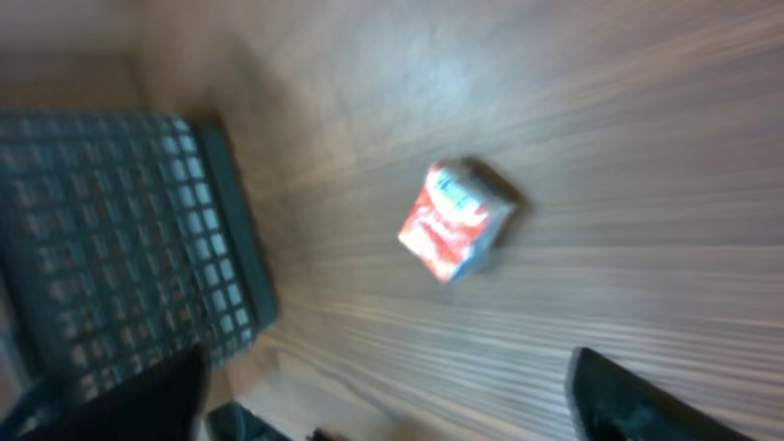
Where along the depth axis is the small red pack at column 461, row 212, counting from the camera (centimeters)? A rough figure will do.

25 cm.

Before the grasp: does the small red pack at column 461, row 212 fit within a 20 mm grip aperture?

No.

